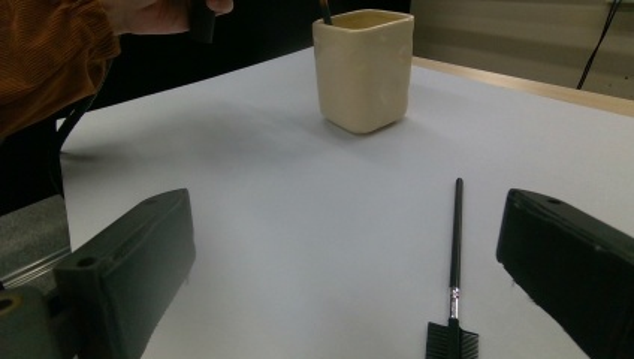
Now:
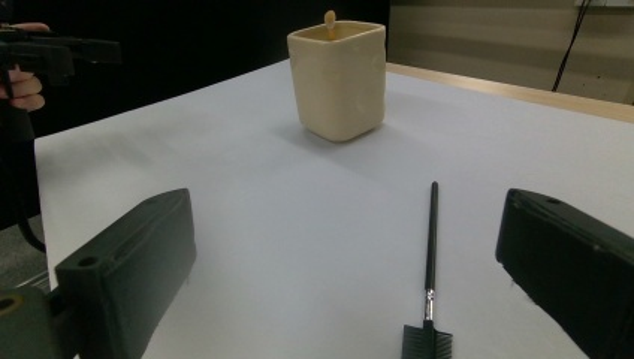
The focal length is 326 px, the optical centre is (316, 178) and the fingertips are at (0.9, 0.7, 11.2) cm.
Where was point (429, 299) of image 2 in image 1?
[455, 298]
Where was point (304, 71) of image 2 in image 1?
[328, 59]
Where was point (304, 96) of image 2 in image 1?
[327, 86]
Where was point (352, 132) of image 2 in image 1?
[374, 124]
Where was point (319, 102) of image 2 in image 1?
[342, 92]
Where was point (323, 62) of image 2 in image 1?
[349, 51]
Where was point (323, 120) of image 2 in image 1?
[345, 111]
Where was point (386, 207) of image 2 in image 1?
[408, 202]
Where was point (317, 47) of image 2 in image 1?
[343, 35]
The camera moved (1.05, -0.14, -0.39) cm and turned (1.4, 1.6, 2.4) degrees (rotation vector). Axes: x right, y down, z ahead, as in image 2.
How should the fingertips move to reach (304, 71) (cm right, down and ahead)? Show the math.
Same point in image 1: (328, 59)
Lens distortion: small
With the camera's turn undone = (328, 59) rotated by (-1.4, -1.6, -2.4) degrees = (314, 68)
Shift in x = 314 - 304 = 10 px
Pixels from centre = 314 - 316 = -2 px
Depth = (focal length * move right - pixels from centre * move ahead) / shift = (326 * 1.05 - (-2) * (-0.39)) / 10 = (342.3 - 0.78) / 10 = 341.52 / 10 = 34.2 cm
Right of the camera = (x - centre x) * depth / focal length = (304 - 316) * 34.2 / 326 = -1.3 cm
Down from the camera = (y - centre y) * depth / focal length = (71 - 178) * 34.2 / 326 = -11.2 cm
Offset = (right, down, depth) - fingertips = (-1.3, -11.2, 34.2) - (0.9, 0.7, 11.2) = (-2.2, -11.9, 23.0) cm
Would closing now pinch that exact spot? no
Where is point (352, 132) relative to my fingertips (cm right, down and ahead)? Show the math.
Same point in image 1: (374, 124)
Lens distortion: small
With the camera's turn undone = (374, 124) rotated by (-1.4, -1.6, -2.4) degrees = (362, 130)
Shift in x = 362 - 352 = 10 px
Pixels from centre = 362 - 316 = 46 px
Depth = (focal length * move right - pixels from centre * move ahead) / shift = (326 * 1.05 - 46 * (-0.39)) / 10 = (342.3 - (-17.94)) / 10 = 360.24 / 10 = 36.0 cm
Right of the camera = (x - centre x) * depth / focal length = (352 - 316) * 36.0 / 326 = 4.0 cm
Down from the camera = (y - centre y) * depth / focal length = (132 - 178) * 36.0 / 326 = -5.1 cm
Offset = (right, down, depth) - fingertips = (4.0, -5.1, 36.0) - (0.9, 0.7, 11.2) = (3.1, -5.8, 24.8) cm
Would closing now pinch that exact spot? no
